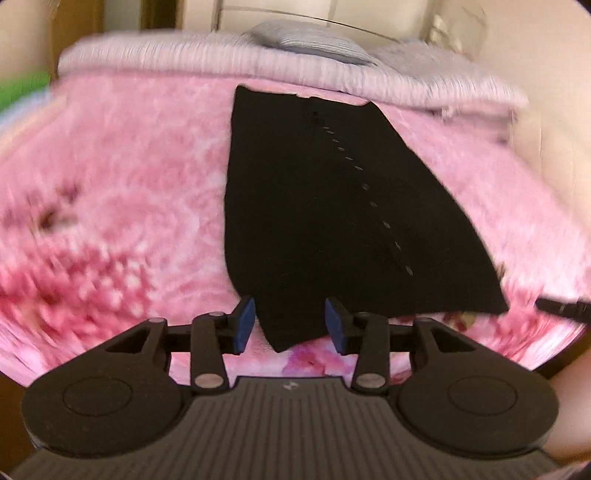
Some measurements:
Report the depth value at the surface at (351, 212).

0.348m

Tell me if the black garment near (332, 222) is nearer to the camera than 0.2m.

no

How much farther away does the surface at (325, 194) sit than the surface at (342, 230)?

0.049m

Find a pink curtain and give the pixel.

pink curtain not visible

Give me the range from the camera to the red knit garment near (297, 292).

not in frame

